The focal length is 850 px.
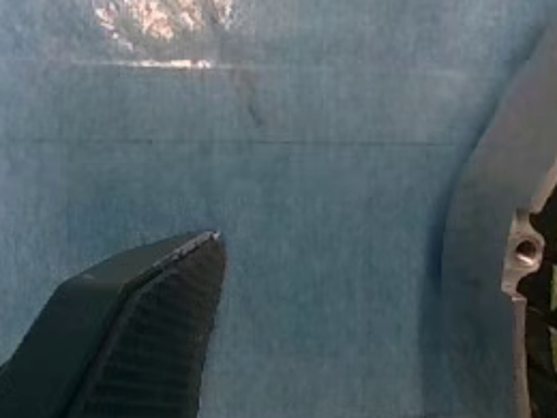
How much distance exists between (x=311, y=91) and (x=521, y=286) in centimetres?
4.2

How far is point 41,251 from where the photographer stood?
0.120 meters

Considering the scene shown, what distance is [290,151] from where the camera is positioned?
0.402ft

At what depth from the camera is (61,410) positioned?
0.222 feet

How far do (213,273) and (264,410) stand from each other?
3.6 cm

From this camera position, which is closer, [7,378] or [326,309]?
[7,378]

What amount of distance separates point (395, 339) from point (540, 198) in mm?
40

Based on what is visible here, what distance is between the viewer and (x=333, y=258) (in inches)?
4.89

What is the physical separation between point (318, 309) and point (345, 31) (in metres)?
0.041

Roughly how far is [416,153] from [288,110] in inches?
0.79

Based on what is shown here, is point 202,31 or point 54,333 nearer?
point 54,333

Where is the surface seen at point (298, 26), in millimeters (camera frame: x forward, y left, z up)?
(122, -3, 26)

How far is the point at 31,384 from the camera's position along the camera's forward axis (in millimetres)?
71

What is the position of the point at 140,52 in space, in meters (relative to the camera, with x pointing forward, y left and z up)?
(0.119, 0.018, 0.021)

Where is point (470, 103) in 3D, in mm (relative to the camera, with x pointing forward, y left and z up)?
(124, -29, 16)

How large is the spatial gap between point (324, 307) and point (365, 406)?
0.66 inches

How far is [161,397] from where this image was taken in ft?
0.276

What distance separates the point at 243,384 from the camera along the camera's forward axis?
0.411 feet

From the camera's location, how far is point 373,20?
123mm

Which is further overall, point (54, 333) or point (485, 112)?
point (485, 112)

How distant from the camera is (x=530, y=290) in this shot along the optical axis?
103 mm
